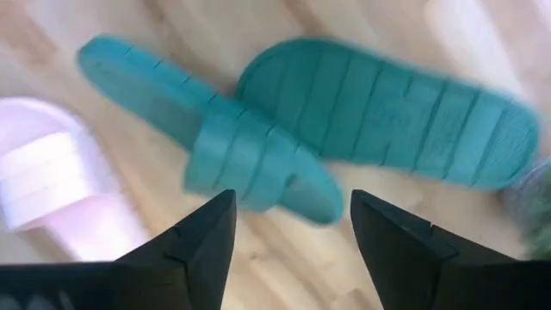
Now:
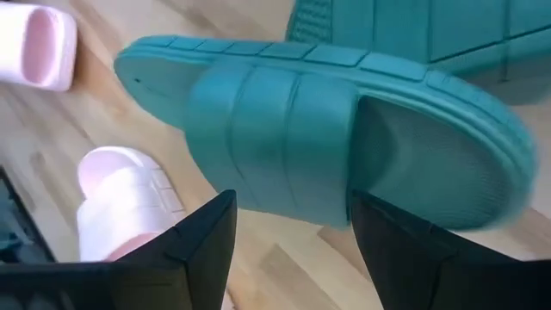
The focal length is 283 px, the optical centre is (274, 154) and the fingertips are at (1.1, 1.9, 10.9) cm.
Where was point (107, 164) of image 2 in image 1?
[27, 121]
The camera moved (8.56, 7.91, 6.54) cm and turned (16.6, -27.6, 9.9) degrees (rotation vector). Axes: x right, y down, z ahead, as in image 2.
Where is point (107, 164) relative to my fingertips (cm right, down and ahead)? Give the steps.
Match in image 1: (27, 121)
Lens distortion: small
With the camera's turn undone = (27, 121) rotated by (-16.6, 27.6, -9.9) degrees = (208, 227)
Shift in x = 208 − 107 = 101 px
Pixels from centre = 208 − 274 = -66 px
Depth = (focal length × move right − pixels from centre × move ahead) / shift = (283 × 8.56 − (-66) × 6.54) / 101 = (2422.48 − (-431.64)) / 101 = 2854.12 / 101 = 28.3 cm
Right of the camera ≈ -17.0 cm
Down from the camera ≈ 1.1 cm
From the fingertips = (right, down, depth) − fingertips = (-17.0, 1.1, 28.3) − (1.1, 1.9, 10.9) = (-18.1, -0.8, 17.4) cm
Is that point where the fingertips would close? no
